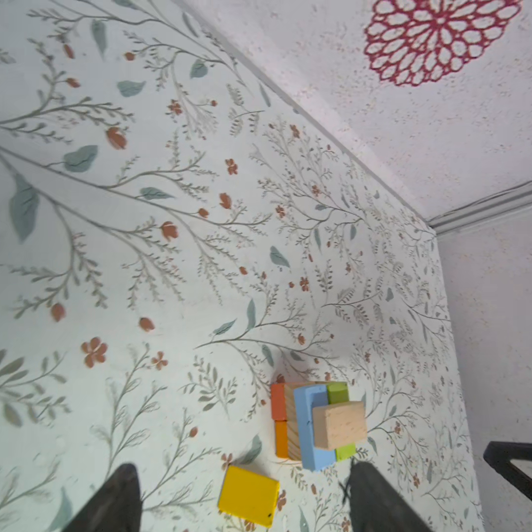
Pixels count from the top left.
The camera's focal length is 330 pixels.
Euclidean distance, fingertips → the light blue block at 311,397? ~7.6 in
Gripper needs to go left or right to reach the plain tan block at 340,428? right
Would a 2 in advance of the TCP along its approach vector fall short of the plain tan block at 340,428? yes
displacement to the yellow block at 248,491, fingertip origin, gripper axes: right 0.1 in; down 5.9 in; forward 3.9 in
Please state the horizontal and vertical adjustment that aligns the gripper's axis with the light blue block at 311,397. right 2.1 in; down 4.3 in
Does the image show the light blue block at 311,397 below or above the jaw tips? above
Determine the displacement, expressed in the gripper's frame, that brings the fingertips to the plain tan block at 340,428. right 3.1 in; down 5.0 in; forward 5.3 in
